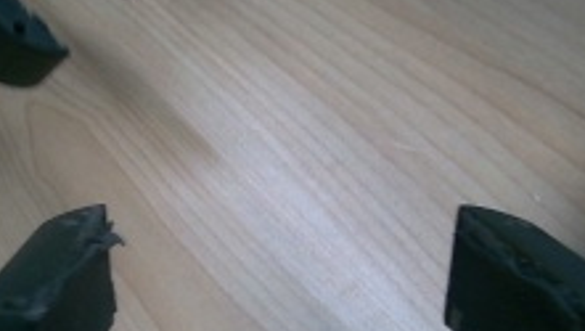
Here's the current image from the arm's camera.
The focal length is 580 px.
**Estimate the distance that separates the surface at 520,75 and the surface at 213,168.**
~4.0 inches

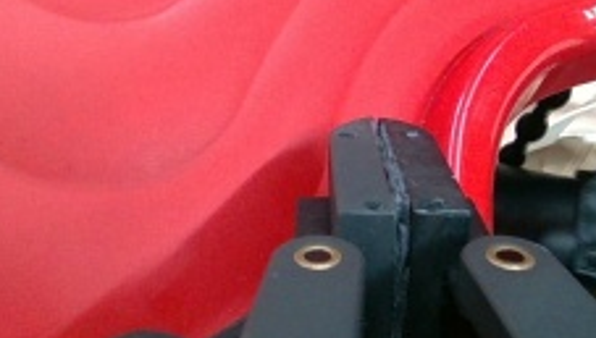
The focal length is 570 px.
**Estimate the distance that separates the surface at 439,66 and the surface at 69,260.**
~3.6 inches

